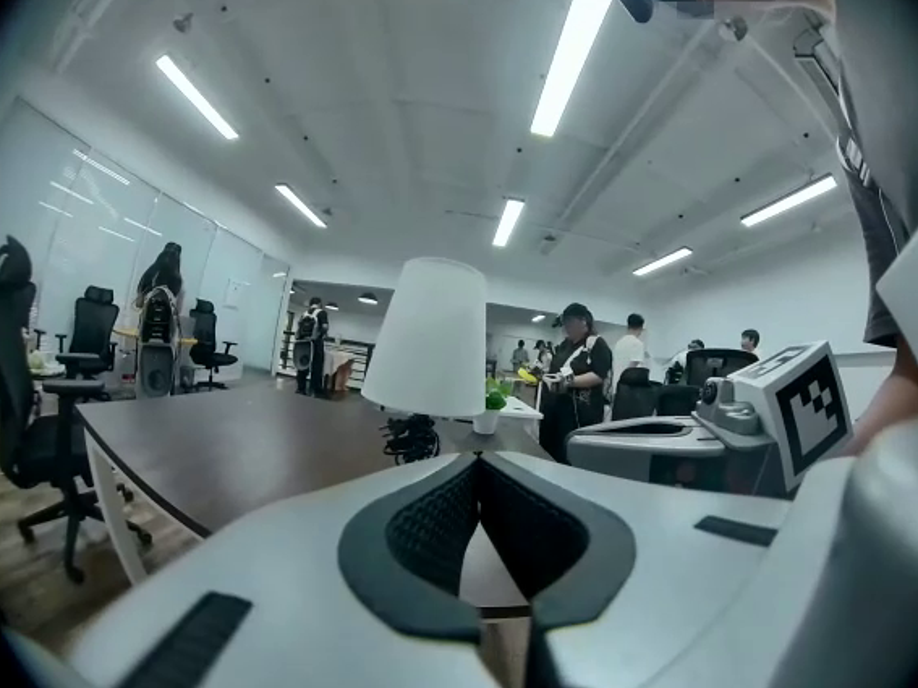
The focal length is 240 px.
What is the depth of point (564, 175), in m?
2.883
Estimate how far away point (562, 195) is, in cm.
329.6
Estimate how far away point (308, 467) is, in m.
0.411
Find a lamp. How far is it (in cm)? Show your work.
Position in the image: (429, 337)
Opposite edges: (421, 414), (439, 258)
Size in pixels = sqrt((439 - 421)**2 + (414 - 258)**2) = 157 px
True size ~ 18.8 cm
Distance from the camera = focal length * true size / size in pixels = 240 * 18.8 / 157 = 28.7 cm
